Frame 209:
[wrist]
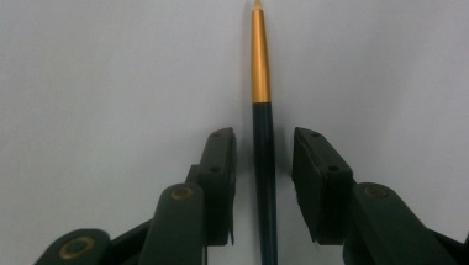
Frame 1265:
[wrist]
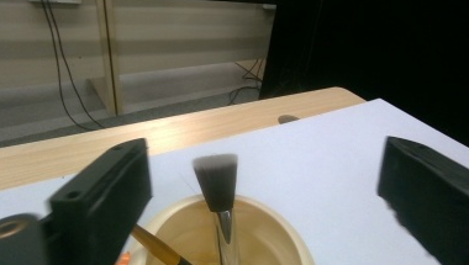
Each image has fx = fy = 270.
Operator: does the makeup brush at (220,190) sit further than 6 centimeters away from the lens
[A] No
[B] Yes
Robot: [B]
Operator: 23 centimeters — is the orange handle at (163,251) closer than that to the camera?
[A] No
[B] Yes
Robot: [B]
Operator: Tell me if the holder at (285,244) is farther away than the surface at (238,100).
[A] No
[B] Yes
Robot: [A]
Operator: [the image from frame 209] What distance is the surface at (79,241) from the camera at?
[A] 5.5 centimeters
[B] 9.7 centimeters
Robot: [A]
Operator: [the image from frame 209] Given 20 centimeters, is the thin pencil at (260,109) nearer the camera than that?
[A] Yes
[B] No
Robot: [A]
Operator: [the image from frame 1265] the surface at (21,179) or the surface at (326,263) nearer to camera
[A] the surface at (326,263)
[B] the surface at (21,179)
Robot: [A]
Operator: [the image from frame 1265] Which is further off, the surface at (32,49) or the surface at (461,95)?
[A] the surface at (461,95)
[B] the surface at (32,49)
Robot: [B]
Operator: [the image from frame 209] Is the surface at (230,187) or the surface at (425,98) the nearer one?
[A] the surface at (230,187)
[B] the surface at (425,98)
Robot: [A]
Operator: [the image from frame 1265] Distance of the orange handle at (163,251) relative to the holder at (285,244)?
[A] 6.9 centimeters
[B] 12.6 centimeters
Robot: [A]
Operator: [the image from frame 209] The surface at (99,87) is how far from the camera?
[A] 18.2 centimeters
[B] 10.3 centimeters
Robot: [B]
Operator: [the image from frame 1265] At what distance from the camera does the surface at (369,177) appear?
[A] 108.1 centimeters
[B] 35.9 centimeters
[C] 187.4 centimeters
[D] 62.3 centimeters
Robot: [B]
